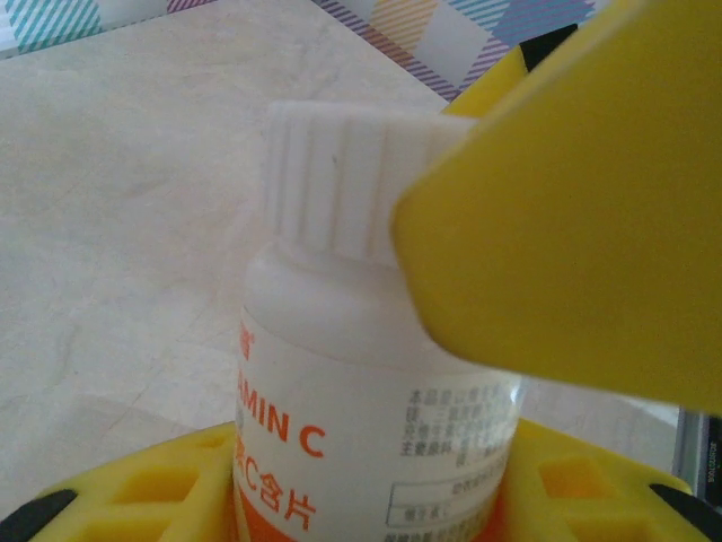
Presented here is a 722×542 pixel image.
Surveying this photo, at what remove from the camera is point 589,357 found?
0.030 metres

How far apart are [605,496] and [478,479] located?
23 mm

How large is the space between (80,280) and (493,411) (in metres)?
0.333

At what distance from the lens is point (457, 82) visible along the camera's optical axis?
662 millimetres

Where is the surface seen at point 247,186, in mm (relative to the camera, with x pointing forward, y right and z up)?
(412, -100, 80)

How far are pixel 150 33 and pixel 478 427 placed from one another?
1.838 feet

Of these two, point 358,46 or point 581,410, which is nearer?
point 581,410

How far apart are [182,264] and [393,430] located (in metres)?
0.324

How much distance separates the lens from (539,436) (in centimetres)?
8.0

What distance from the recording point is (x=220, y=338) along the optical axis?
32.8cm

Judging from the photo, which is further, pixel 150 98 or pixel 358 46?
pixel 358 46

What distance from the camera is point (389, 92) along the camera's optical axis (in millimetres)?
575

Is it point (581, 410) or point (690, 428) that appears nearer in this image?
point (581, 410)

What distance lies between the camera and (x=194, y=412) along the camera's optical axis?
29.4cm

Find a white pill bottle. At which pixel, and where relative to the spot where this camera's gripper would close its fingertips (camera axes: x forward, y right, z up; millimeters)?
(361,374), offset (-36, 0, 22)

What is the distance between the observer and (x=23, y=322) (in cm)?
28.8

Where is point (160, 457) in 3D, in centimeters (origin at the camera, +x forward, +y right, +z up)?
(7.3, -3.2, -3.1)

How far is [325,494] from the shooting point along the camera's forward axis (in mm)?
61
